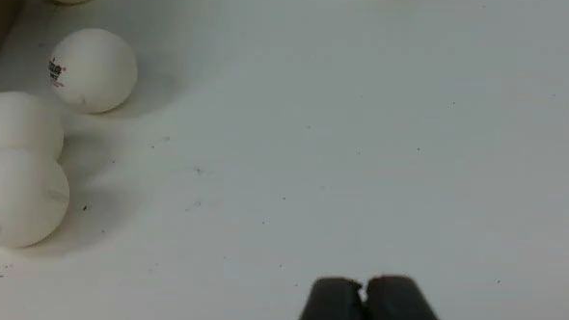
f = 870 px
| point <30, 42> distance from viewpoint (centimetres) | 49 |
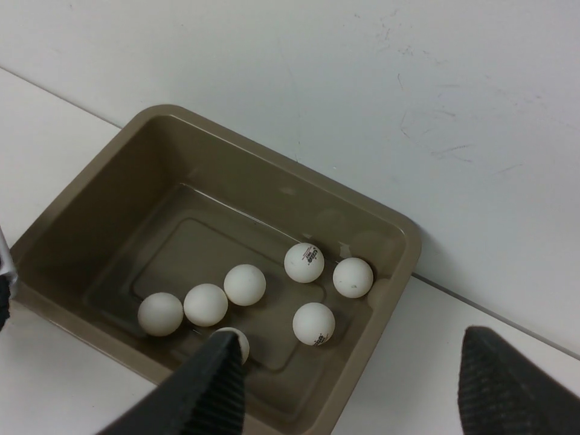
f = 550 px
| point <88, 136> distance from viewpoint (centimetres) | 66 |
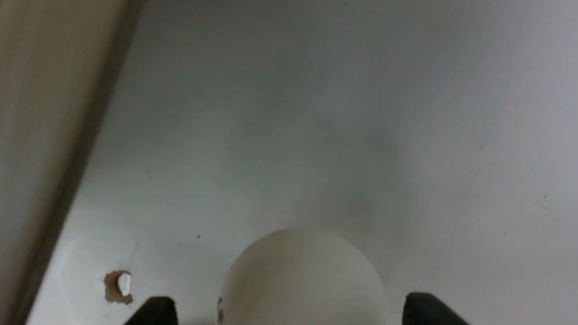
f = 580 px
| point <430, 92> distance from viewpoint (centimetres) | 14 |
